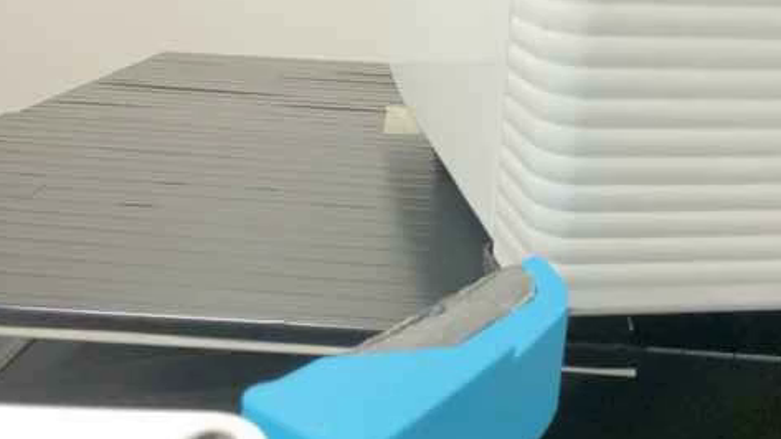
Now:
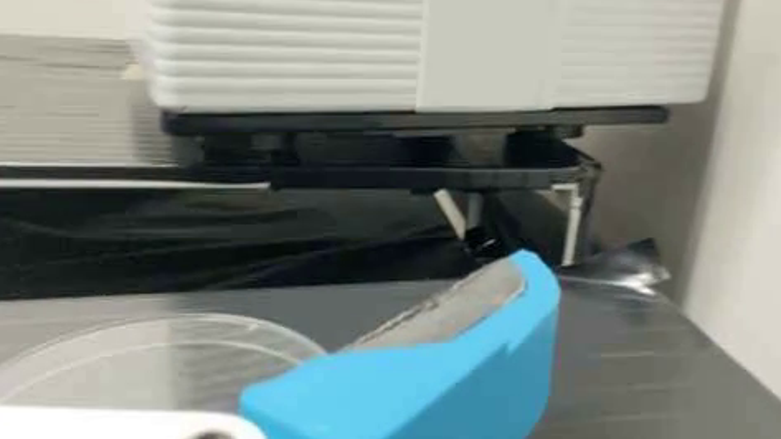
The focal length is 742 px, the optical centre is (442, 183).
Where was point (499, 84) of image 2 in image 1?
out of view
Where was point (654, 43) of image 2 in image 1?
out of view
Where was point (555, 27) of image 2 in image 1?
out of view
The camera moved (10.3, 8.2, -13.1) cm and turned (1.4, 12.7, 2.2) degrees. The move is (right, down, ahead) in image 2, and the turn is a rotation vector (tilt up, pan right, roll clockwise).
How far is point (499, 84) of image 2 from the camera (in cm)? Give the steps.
Match in image 1: out of view, so can't triangulate
Estimated depth: about 34.7 cm
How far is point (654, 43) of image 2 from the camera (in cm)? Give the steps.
Match in image 1: out of view, so can't triangulate
Estimated depth: about 36.3 cm
